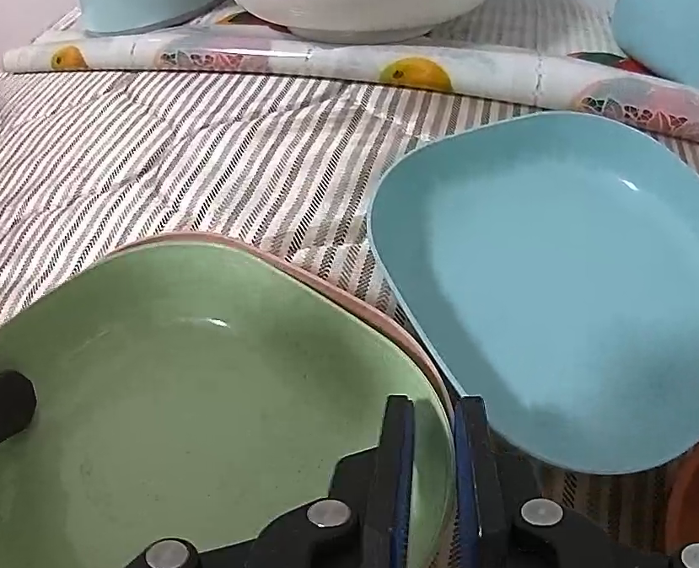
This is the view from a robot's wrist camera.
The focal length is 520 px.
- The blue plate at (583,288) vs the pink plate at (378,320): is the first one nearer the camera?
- no
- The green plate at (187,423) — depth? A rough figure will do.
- 16 centimetres or so.
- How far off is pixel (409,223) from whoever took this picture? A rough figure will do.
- About 19 centimetres from the camera.
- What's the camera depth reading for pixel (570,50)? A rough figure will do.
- Maybe 30 centimetres.
